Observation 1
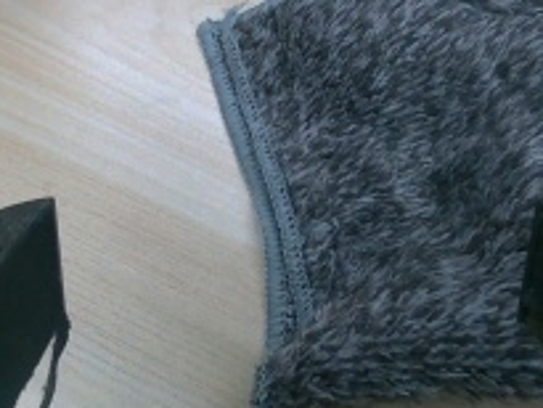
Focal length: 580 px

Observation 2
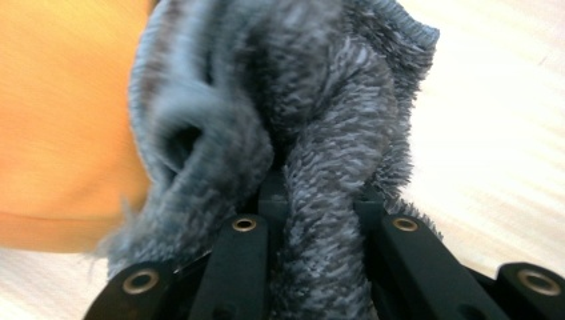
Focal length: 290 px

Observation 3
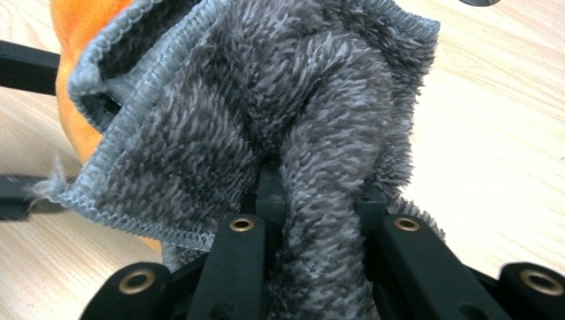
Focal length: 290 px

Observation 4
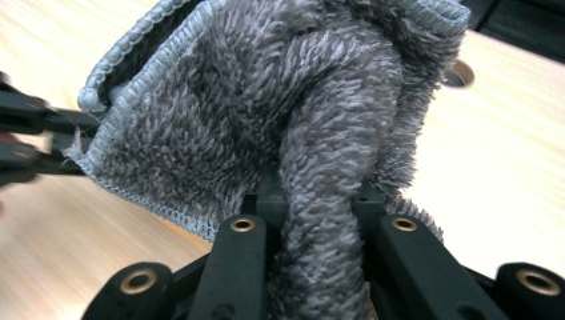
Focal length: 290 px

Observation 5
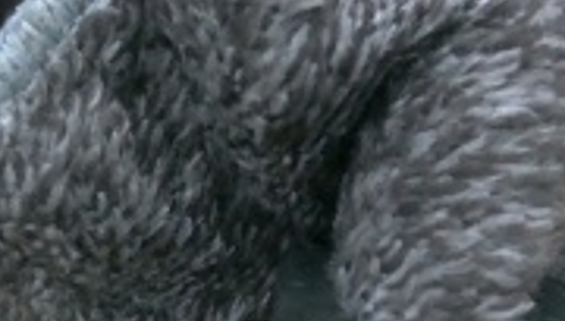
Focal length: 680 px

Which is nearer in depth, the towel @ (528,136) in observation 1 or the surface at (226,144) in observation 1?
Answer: the towel @ (528,136) in observation 1
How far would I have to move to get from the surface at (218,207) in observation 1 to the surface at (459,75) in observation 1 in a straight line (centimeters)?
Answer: 8 centimetres
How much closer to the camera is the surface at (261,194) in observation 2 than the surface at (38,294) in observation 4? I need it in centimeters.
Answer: 12 centimetres
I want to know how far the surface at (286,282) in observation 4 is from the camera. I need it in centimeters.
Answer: 8 centimetres
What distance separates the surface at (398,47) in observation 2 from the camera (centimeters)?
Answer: 9 centimetres
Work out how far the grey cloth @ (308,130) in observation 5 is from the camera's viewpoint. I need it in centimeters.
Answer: 9 centimetres
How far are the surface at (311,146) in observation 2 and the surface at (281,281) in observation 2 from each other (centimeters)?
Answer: 4 centimetres
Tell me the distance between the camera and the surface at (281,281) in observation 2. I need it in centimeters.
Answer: 7 centimetres
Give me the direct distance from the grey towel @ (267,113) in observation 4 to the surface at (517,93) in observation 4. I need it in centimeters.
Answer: 34 centimetres
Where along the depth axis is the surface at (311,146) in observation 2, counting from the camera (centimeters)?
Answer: 8 centimetres
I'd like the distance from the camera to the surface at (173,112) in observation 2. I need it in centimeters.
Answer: 7 centimetres
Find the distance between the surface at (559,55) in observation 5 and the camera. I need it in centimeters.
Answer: 8 centimetres
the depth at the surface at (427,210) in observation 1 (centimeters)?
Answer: 16 centimetres
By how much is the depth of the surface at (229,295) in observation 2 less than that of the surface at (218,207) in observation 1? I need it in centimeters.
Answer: 12 centimetres
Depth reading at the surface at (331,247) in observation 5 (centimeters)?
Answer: 10 centimetres
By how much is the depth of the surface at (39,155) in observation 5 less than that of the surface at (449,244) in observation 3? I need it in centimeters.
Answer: 9 centimetres
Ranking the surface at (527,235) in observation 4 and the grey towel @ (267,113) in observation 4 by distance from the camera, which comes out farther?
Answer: the surface at (527,235) in observation 4
